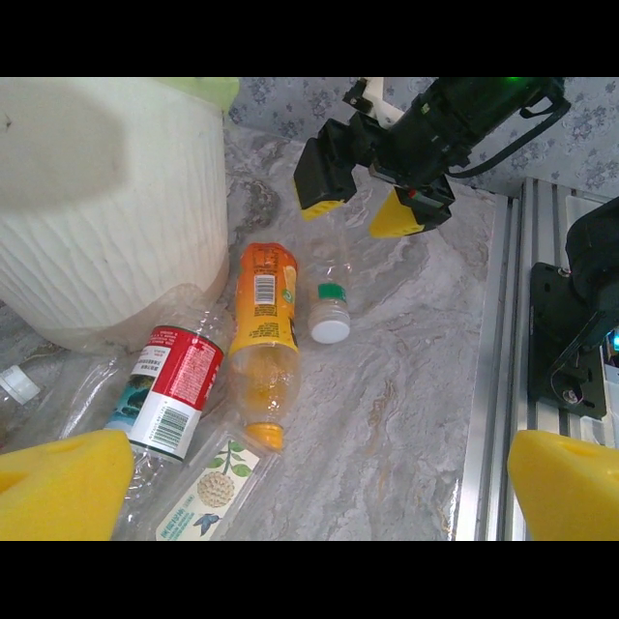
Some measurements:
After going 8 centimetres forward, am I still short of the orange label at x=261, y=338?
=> Yes.
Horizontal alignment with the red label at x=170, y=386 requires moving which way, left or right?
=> Left.
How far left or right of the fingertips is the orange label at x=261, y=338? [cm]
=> Left by 4.8 centimetres.
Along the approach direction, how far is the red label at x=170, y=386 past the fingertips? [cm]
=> About 15.7 centimetres.
